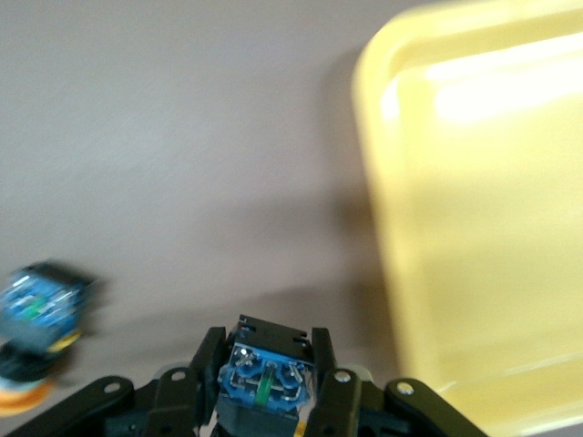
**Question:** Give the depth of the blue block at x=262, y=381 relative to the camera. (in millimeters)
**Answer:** I'd say 133 millimeters.

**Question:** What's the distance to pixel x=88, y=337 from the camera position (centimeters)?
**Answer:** I'd say 22.6 centimeters.

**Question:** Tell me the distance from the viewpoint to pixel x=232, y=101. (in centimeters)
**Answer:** It's about 21.4 centimeters away.

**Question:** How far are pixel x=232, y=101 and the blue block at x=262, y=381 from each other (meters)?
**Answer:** Roughly 0.158 meters.

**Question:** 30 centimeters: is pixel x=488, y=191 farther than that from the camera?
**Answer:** no

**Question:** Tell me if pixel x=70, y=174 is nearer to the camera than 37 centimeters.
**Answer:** yes

